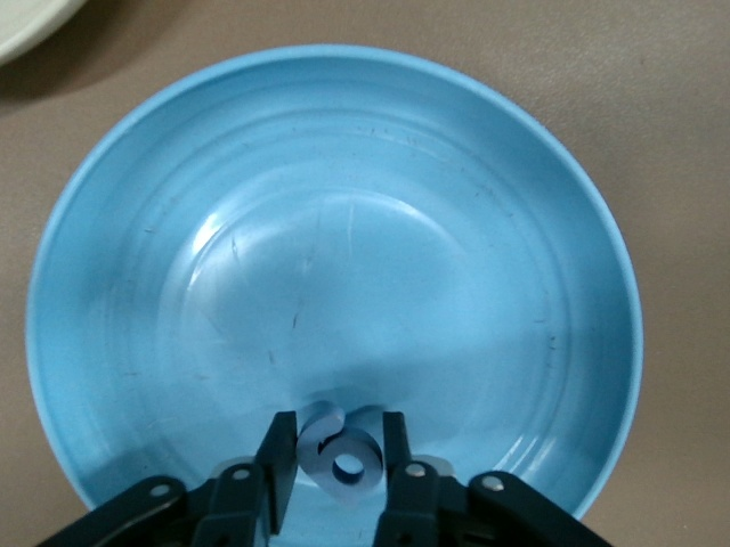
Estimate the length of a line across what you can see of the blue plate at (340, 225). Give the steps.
Physical span ≈ 18.7 cm
Opposite edges: (33, 272), (634, 283)
Apparent span = √((634 − 33)² + (283 − 272)²) = 601 px
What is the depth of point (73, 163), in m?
0.158
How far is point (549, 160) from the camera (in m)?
0.130
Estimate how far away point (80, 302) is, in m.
0.150
